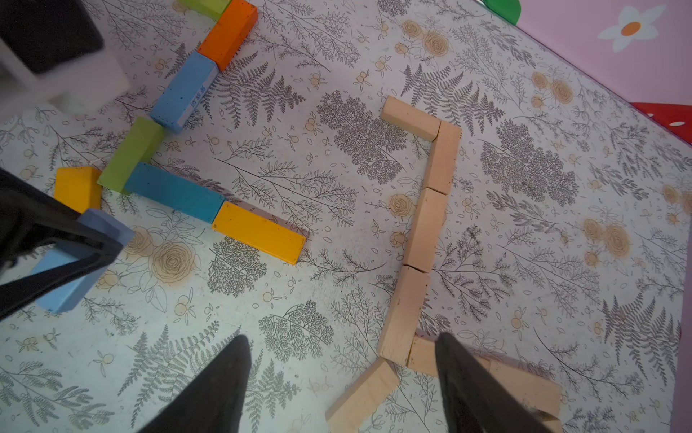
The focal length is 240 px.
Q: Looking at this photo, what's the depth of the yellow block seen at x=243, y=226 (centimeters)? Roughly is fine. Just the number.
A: 25
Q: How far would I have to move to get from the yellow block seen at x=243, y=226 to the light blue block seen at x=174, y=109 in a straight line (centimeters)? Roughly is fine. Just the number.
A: 14
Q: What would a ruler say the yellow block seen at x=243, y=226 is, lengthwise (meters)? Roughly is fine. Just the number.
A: 0.09
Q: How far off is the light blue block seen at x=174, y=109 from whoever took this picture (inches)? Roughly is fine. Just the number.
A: 10
